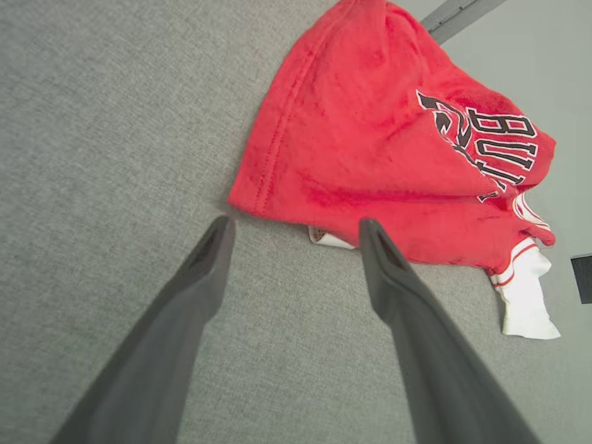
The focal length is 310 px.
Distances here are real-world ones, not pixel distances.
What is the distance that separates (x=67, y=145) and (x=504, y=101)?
1.304ft

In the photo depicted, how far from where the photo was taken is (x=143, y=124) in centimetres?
14.1

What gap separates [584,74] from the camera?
0.685m

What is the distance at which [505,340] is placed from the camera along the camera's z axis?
1.009 feet

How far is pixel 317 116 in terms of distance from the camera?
19.0 cm

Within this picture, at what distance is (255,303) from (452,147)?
0.667ft

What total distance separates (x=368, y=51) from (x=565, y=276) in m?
0.537

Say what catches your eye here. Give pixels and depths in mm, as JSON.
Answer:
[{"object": "garment", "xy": [363, 140], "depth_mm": 213}]

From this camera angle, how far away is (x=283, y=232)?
0.578 ft

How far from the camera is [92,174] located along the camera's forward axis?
4.96 inches

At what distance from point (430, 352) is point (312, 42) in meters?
0.215

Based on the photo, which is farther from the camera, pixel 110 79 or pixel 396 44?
pixel 396 44

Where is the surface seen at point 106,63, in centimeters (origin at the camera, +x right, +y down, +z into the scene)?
(-8.7, -7.3, 13.6)

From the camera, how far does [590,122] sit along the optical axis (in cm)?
76.7

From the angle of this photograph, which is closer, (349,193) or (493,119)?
(349,193)

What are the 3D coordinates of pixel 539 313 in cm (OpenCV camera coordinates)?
(28.8, 10.8, 36.6)

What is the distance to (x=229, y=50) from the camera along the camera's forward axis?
179mm

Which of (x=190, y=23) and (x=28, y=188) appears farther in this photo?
(x=190, y=23)
